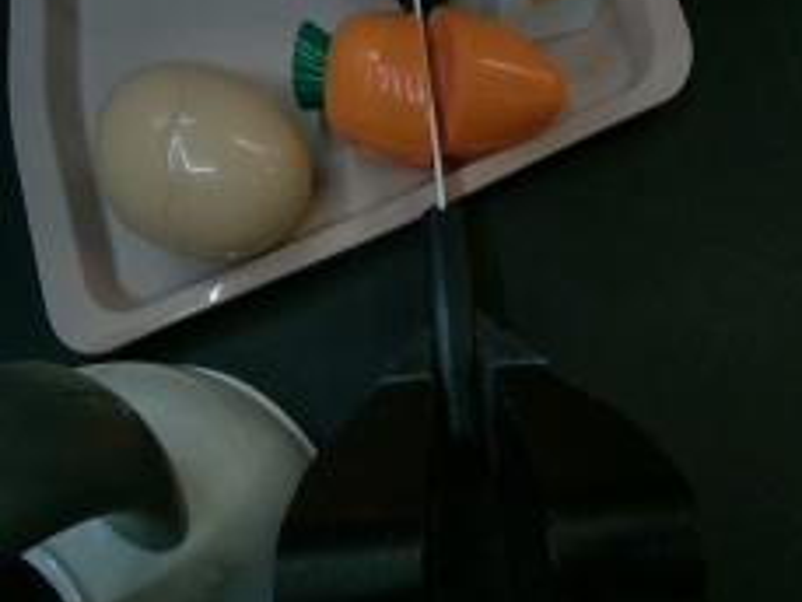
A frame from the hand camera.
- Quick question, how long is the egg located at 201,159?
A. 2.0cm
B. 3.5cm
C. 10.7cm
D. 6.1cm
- D
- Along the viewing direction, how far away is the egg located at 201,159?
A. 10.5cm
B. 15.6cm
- B
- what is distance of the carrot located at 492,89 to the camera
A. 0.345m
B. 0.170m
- B
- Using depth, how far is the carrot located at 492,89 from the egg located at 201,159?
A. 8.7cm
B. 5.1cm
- A
